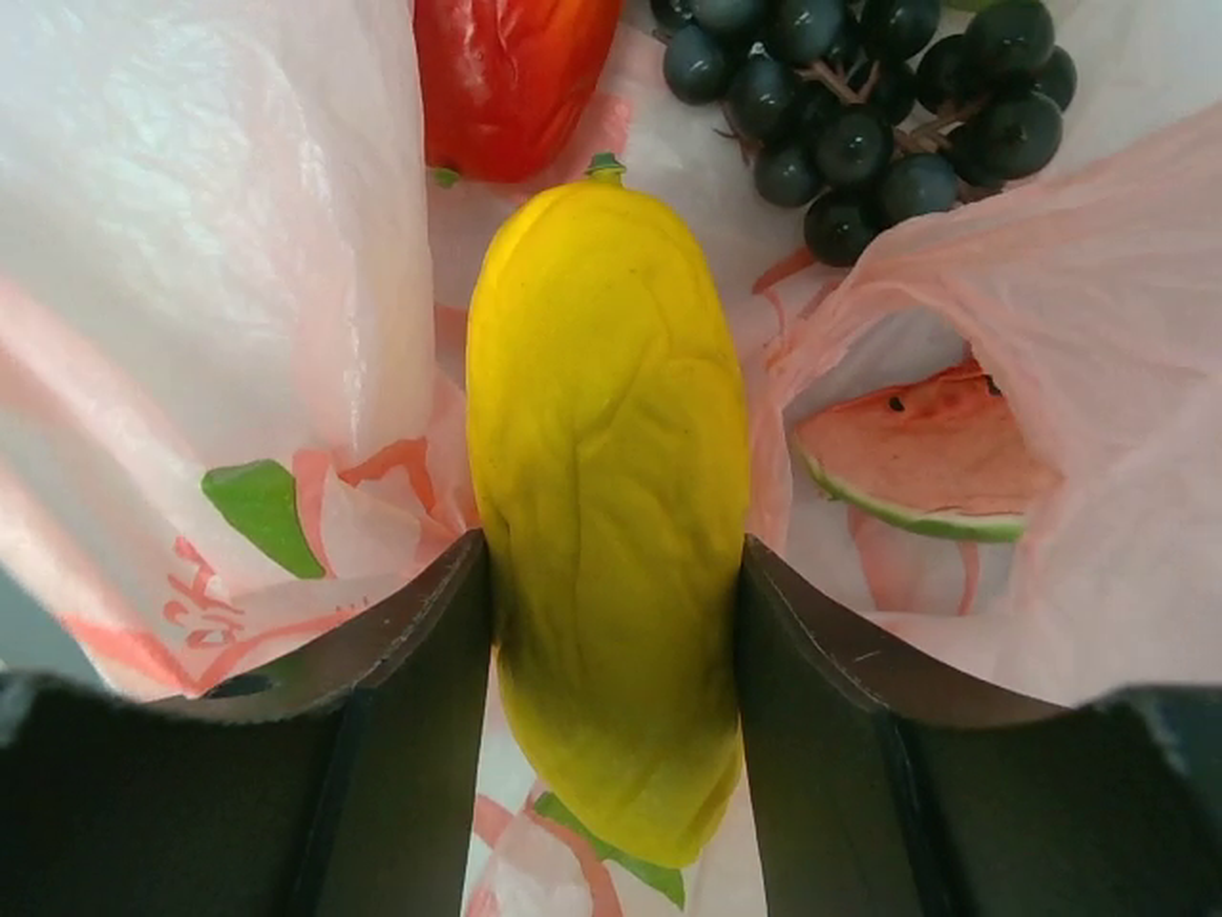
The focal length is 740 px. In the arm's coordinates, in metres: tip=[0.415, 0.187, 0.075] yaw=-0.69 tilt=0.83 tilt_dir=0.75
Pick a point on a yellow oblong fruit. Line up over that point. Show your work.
Yellow oblong fruit: at (608, 478)
Where the gripper would land: (599, 533)
Gap right in the picture ≈ -0.003 m
Gap up in the picture ≈ 0.014 m
Picture right, in the arm's axes = (cos(yaw), sin(yaw)) = (cos(-0.69), sin(-0.69)) = (0.771, -0.637)
Picture up, in the arm's axes = (-sin(yaw), cos(yaw)) = (0.637, 0.771)
Move = gap right · picture right + gap up · picture up = -0.003 · (0.771, -0.637) + 0.014 · (0.637, 0.771) = (0.007, 0.013) m
Goal = tip + move = (0.415, 0.187) + (0.007, 0.013) = (0.422, 0.200) m
Length of the move = √(0.007² + 0.013²) = 0.015 m
Lined up before the move (within 0.02 m)? 0.015 < 0.02, so yes
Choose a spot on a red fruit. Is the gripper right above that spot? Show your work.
Red fruit: at (506, 77)
Where the gripper would land: (599, 533)
Gap right in the picture ≈ -0.017 m
Gap up in the picture ≈ 0.099 m
Picture right, in the arm's axes = (cos(yaw), sin(yaw)) = (cos(-0.69), sin(-0.69)) = (0.771, -0.637)
Picture up, in the arm's axes = (-sin(yaw), cos(yaw)) = (0.637, 0.771)
Move = gap right · picture right + gap up · picture up = -0.017 · (0.771, -0.637) + 0.099 · (0.637, 0.771) = (0.050, 0.087) m
Goal = tip + move = (0.415, 0.187) + (0.050, 0.087) = (0.465, 0.274) m
Length of the move = √(0.050² + 0.087²) = 0.100 m
Lined up (within 0.02 m)? 0.100 ≥ 0.02, so no
